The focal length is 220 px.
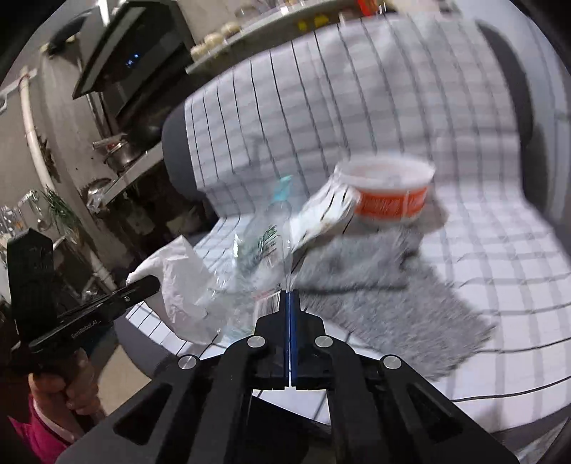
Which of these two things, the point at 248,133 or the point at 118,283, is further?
the point at 118,283

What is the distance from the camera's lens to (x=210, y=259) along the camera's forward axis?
41.4 centimetres

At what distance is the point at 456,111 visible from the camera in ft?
0.736

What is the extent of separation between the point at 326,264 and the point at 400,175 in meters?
0.225

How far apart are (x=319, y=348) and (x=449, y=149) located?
36.4 centimetres

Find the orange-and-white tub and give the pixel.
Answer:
[388,192]

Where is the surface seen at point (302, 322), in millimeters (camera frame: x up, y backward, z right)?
(-36, -93, 6)

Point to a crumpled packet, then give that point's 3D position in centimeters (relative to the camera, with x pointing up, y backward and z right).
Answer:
(328,211), at (3.6, -25.4, 4.7)

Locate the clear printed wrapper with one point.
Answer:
(264,250)

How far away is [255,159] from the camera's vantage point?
1.349 ft

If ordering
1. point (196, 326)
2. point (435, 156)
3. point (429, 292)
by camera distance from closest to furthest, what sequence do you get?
point (429, 292) → point (196, 326) → point (435, 156)

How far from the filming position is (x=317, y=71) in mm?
292

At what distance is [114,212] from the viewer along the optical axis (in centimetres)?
116.7

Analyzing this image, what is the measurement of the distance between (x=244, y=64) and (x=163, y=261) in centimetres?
41.7

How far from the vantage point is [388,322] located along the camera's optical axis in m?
0.161

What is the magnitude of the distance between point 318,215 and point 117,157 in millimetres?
1328

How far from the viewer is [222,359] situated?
0.221 feet

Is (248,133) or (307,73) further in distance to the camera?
(248,133)

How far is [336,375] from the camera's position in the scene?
61 millimetres

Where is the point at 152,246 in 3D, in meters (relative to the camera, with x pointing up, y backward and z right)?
(-0.033, -1.366, -0.970)
